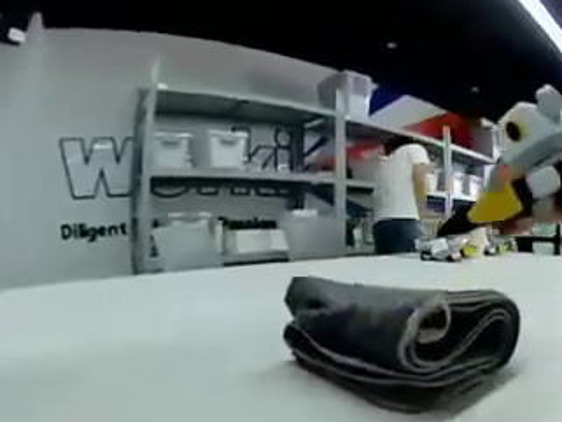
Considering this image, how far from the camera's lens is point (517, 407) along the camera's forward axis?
8.04 inches

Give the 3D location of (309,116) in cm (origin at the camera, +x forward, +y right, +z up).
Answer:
(305.9, 21.3, 80.6)

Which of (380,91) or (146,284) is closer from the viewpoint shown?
(146,284)

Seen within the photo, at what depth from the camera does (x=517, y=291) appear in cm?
64.4

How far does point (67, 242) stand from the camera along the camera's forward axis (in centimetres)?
238.9

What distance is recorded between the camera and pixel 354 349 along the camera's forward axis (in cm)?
26.7

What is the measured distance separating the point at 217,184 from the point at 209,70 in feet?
3.361

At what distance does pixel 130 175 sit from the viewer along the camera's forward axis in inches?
105.15

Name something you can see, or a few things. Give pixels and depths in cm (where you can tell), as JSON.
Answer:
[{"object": "standing person", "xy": [400, 198]}, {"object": "dark grey towel", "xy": [400, 333], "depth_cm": 23.0}, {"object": "white table", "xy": [154, 365], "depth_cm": 35.2}]

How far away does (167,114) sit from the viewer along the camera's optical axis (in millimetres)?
2790

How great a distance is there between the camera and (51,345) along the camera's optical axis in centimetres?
40.5

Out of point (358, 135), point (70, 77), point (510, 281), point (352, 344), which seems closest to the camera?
point (352, 344)

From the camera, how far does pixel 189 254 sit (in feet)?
5.752

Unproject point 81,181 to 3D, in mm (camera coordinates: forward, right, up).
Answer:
(2462, -1500, 278)

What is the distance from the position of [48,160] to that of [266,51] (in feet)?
7.135

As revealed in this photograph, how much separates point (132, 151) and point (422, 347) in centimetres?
280.9

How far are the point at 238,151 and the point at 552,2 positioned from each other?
10.591 ft

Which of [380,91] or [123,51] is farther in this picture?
[380,91]
